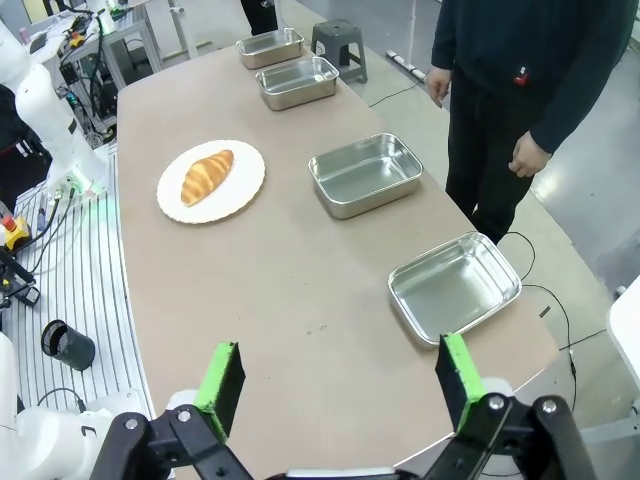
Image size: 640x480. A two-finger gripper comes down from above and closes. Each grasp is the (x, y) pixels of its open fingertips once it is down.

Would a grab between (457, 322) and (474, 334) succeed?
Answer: No

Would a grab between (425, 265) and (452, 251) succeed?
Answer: No

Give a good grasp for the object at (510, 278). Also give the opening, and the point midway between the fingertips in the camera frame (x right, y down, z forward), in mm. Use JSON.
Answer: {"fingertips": [[433, 243], [445, 272]], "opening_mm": 55, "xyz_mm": [185, 17, 544]}

